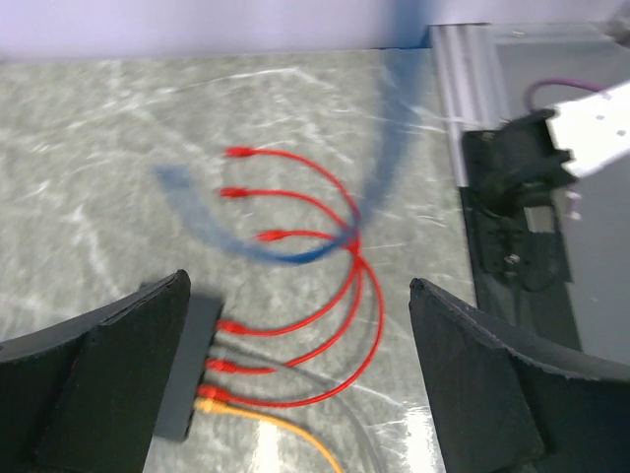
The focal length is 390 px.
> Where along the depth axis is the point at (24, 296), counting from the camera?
477 mm
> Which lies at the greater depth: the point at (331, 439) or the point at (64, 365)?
The point at (331, 439)
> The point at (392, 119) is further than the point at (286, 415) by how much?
114 mm
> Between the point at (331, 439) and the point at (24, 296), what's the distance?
415 mm
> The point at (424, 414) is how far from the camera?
438 mm
